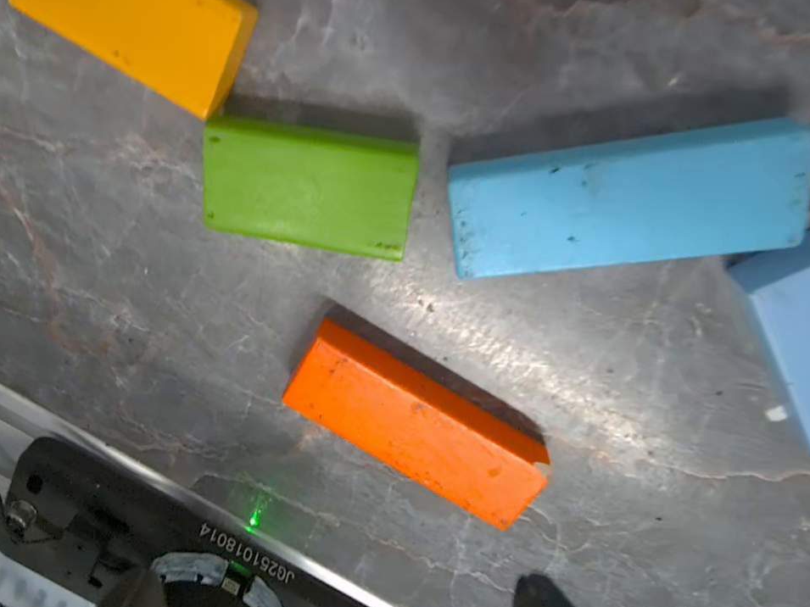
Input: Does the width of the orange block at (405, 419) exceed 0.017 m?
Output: Yes
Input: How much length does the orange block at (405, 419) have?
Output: Around 0.089 m
